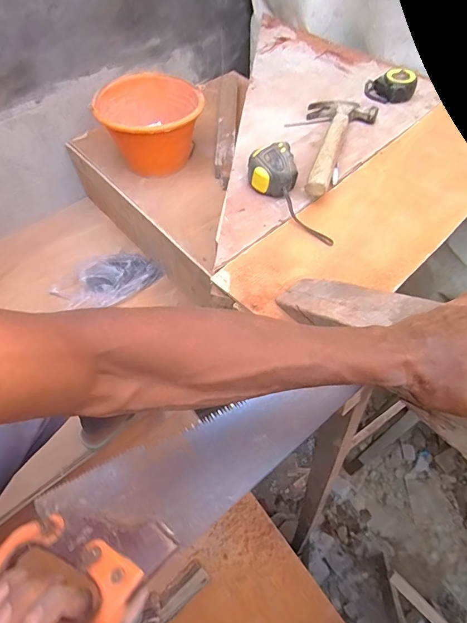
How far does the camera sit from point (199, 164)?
98.1 cm

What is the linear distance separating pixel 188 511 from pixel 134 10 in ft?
3.631

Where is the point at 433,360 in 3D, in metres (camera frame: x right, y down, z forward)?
(0.158, 0.039, 0.309)

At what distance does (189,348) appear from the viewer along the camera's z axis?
267 millimetres

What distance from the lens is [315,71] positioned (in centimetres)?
86.9

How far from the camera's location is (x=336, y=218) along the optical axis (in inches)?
24.38

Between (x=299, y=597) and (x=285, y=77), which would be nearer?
(x=285, y=77)

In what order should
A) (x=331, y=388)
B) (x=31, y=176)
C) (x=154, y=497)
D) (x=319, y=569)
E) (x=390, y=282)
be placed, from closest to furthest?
1. (x=154, y=497)
2. (x=331, y=388)
3. (x=390, y=282)
4. (x=31, y=176)
5. (x=319, y=569)

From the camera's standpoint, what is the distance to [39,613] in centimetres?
31.8

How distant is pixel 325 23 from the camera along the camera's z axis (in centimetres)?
95.9

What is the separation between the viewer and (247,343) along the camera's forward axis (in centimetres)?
28.2

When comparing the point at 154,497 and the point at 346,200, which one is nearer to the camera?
the point at 154,497

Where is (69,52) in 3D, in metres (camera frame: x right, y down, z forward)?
(-0.384, -0.606, 0.914)

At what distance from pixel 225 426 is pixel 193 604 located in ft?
3.186

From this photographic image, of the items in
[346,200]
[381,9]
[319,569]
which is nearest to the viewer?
[346,200]

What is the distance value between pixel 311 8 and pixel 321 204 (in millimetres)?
624

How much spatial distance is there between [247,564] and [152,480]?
0.944 m

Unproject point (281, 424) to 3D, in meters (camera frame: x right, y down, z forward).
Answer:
(0.051, 0.121, 0.417)

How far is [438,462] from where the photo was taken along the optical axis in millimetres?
2260

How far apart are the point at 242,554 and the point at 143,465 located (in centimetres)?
93.1

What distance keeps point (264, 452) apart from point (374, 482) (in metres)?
2.187

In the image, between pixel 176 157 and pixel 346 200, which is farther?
pixel 176 157

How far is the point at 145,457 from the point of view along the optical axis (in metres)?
0.406
